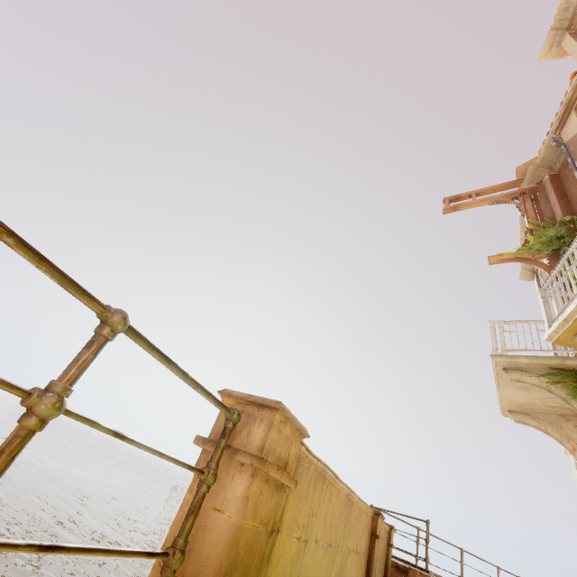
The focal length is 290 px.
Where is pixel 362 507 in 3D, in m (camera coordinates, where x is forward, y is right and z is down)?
(4.67, 1.20, 3.54)

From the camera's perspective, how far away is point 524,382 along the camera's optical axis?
6.93 m

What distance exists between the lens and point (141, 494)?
2894 inches

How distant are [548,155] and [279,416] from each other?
43.7 ft

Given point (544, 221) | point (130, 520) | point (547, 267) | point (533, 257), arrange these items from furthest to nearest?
1. point (130, 520)
2. point (544, 221)
3. point (533, 257)
4. point (547, 267)

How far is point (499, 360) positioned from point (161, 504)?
90212mm

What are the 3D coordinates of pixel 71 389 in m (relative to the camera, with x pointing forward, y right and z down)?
(1.02, -0.77, 0.36)

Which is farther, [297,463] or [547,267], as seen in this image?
[547,267]

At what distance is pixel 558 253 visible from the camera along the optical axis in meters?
8.48

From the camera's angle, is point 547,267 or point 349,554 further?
point 547,267

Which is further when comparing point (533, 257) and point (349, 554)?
point (533, 257)

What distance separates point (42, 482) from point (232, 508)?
6349 centimetres

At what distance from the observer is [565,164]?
9.55 metres

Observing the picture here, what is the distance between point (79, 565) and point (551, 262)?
37706 millimetres

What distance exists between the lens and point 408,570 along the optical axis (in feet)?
20.8

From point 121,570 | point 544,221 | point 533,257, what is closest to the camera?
point 533,257

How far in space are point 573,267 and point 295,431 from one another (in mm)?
5654

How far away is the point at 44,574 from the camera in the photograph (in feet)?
67.1

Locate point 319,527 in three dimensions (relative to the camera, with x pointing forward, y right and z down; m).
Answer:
(3.02, 0.33, 2.51)

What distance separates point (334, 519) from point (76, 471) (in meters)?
89.4

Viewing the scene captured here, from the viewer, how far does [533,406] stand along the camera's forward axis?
26.9ft

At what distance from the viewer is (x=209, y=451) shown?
1971mm

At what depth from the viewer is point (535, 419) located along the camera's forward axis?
8273 millimetres
